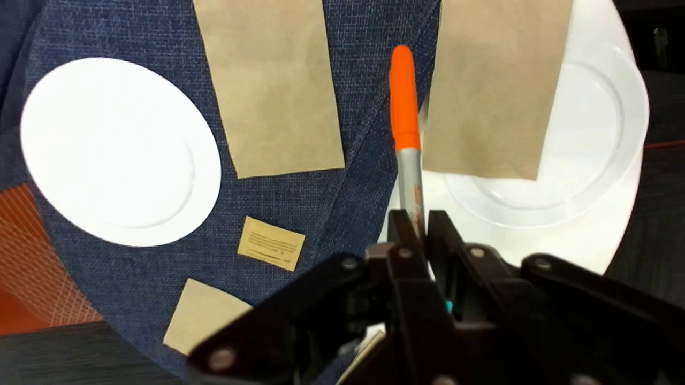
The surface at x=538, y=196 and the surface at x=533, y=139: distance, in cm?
approx. 6.3 centimeters

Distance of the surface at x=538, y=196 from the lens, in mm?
approx. 383 millimeters

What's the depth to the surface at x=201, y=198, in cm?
approx. 39.1 centimeters

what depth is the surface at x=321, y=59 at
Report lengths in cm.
approx. 33.9 centimeters

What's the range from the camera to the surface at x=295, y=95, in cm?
approx. 35.0 centimeters

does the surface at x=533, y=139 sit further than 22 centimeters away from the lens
yes

